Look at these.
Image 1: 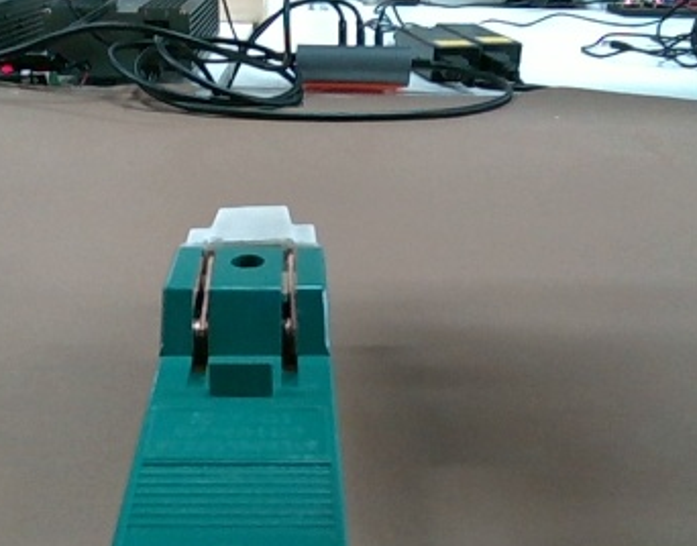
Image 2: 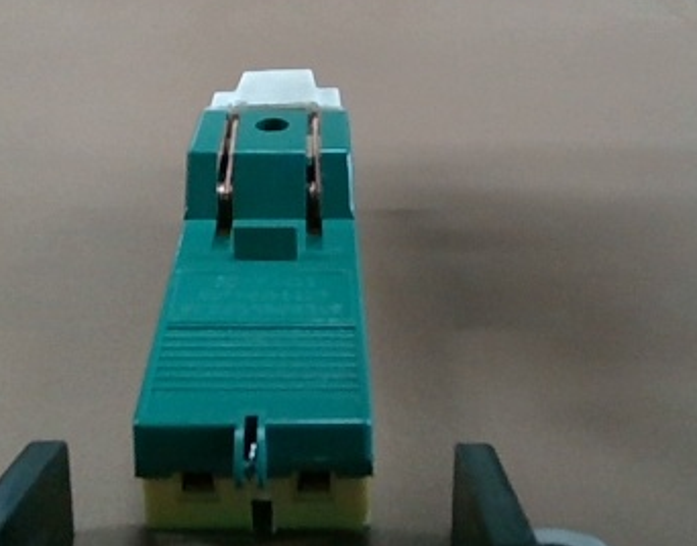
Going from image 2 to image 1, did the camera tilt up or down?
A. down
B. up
B. up
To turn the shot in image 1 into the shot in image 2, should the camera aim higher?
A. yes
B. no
B. no
